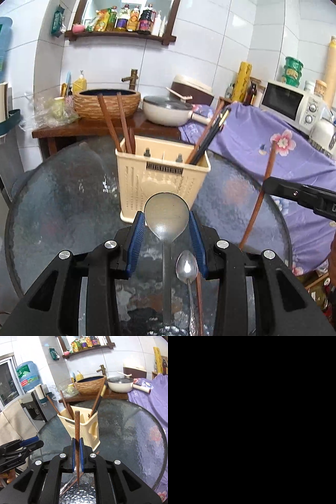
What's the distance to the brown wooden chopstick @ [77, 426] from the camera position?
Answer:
Around 11.3 cm
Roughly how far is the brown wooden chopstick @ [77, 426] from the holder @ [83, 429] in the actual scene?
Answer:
Around 11.8 cm
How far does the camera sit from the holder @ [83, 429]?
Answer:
Around 23.0 cm
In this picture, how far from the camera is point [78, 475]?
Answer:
Around 16.3 cm
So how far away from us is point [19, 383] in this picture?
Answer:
Around 80.7 cm
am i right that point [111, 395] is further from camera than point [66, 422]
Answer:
Yes
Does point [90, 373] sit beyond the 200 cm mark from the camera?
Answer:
No
